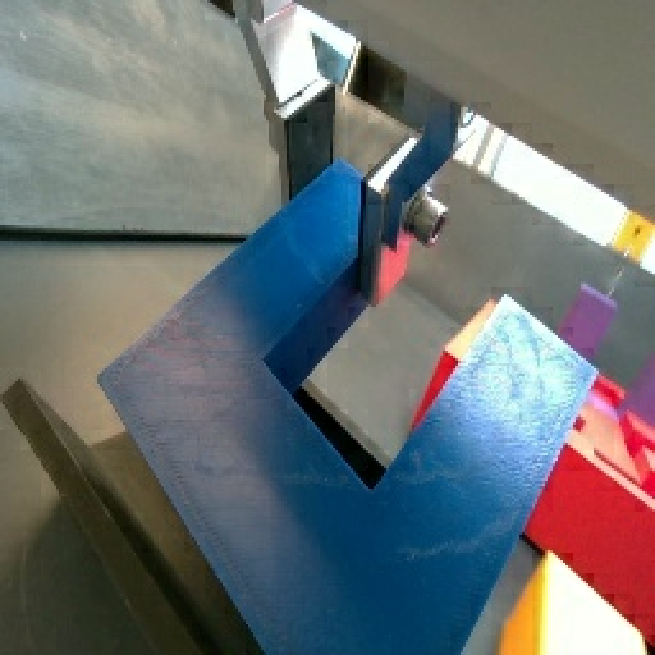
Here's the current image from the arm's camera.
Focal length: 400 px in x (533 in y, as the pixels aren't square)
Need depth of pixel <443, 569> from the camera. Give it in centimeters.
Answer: 13
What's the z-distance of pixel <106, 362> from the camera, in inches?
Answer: 8
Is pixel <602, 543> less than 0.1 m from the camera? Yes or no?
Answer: No.
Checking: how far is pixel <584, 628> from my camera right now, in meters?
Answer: 0.14
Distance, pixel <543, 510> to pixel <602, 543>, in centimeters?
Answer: 3
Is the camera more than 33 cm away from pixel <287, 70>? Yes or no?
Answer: No.
